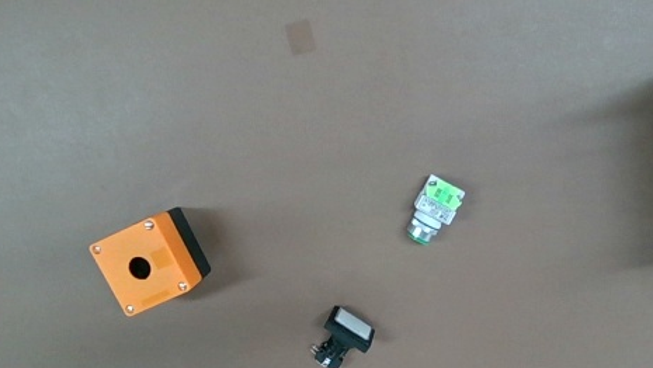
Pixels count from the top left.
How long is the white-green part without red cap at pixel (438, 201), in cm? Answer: 6.4 cm
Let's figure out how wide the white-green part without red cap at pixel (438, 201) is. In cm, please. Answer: 3.9 cm
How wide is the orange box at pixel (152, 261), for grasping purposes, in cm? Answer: 8.9 cm
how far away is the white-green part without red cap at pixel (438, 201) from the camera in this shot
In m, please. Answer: 0.518 m
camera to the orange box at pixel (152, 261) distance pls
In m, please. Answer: 0.504 m
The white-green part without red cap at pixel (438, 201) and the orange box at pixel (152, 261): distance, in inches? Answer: 10.8 in
